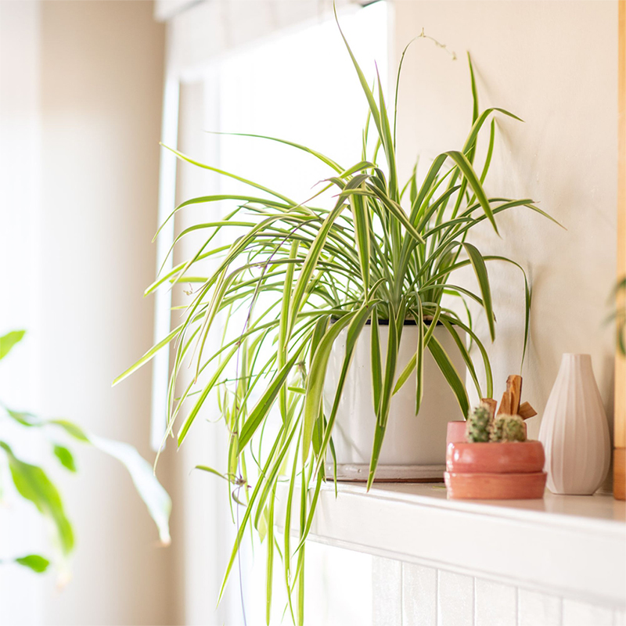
Wider than 30 cm? I mean the white planter seen at (402, 426).
1. Yes
2. No

2

the ribbed vase seen at (575, 429), width
1. 7 cm
2. 11 cm

1

Estimate the potted plant seen at (495, 460)'s real width, not how big it looks in the image.
1. 18 cm
2. 9 cm
3. 3 cm
4. 5 cm

2

How far off is the green plant leaf seen at (482, 284) from the ribbed vase seen at (575, 429)?
1. 36 cm
2. 17 cm

2

What's the distance to the terracotta pot seen at (495, 485) from the camera position?
1. 65 cm
2. 38 cm
3. 184 cm
4. 109 cm

4

